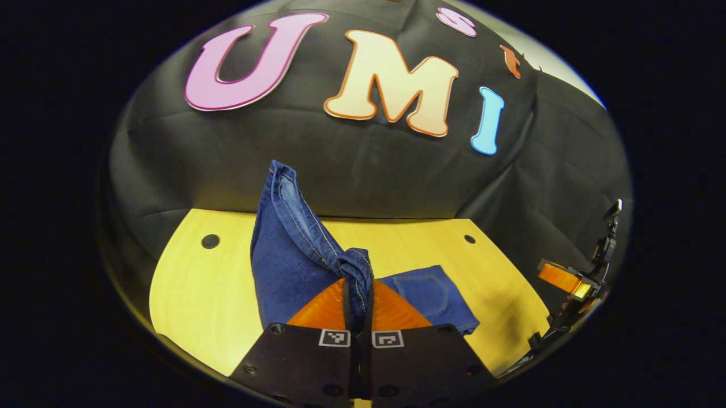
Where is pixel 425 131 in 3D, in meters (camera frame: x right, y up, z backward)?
(0.169, 0.231, -0.425)

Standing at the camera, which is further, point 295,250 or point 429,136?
point 429,136

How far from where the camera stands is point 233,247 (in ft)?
1.162

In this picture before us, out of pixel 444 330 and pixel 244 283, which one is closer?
pixel 444 330

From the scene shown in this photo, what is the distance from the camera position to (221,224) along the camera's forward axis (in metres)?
0.393

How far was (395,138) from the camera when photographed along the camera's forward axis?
41.9 cm

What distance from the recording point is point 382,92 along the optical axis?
33.2cm

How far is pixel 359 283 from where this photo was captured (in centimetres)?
12.9

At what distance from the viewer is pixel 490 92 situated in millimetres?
372

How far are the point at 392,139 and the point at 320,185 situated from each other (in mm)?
224

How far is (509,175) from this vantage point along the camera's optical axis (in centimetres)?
65.8

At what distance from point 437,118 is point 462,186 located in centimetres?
32.6

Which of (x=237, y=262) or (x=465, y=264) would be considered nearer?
(x=237, y=262)

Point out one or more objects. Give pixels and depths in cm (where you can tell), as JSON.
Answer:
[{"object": "black cloth wall", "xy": [363, 170], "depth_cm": 45.5}, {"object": "table", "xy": [198, 289]}, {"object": "stitched back pocket", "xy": [428, 294], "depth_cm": 33.4}, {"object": "jeans", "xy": [289, 266]}]

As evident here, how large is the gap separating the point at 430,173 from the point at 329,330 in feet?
1.770

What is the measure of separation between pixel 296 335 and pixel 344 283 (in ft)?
0.233

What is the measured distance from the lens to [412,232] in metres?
0.573

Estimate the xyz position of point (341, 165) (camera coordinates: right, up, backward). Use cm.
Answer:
(-5.0, 11.7, -43.0)
